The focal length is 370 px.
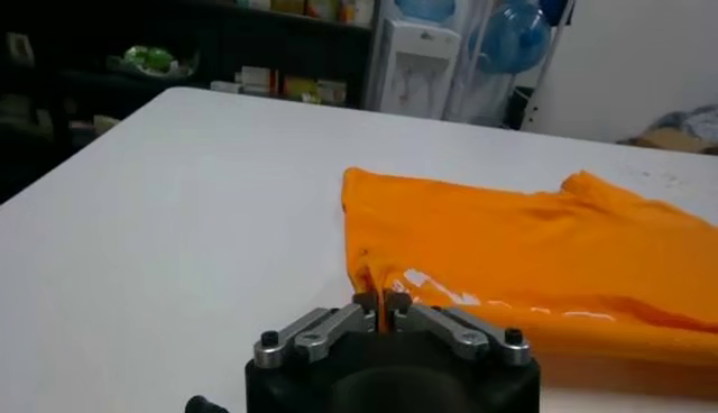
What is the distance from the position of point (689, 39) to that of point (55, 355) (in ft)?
8.993

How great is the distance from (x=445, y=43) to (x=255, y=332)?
1.546 meters

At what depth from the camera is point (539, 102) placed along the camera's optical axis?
2051 millimetres

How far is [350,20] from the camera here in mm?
1592

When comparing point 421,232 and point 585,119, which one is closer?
point 421,232

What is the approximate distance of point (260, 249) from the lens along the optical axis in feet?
1.079

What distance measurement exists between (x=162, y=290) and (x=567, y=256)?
384mm

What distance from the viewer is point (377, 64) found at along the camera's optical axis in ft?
5.578

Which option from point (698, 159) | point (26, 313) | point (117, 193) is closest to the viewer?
point (26, 313)

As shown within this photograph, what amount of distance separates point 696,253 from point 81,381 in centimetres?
60.6

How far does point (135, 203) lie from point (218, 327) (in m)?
0.181

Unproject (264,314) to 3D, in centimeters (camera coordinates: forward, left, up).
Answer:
(26.8, 6.9, -7.4)

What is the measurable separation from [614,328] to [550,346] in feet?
0.166

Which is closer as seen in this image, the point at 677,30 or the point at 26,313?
the point at 26,313

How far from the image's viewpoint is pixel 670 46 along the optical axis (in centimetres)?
193.5

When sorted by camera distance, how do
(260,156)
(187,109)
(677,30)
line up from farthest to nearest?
(677,30), (187,109), (260,156)

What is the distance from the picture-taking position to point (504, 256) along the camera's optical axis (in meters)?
0.371

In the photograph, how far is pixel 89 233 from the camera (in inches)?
12.29

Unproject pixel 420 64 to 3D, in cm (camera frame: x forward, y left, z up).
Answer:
(157.5, -26.0, 63.0)

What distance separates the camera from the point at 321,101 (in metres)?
1.818

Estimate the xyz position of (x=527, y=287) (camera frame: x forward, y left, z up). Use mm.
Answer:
(333, -152, -68)

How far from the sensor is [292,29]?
5.847 ft
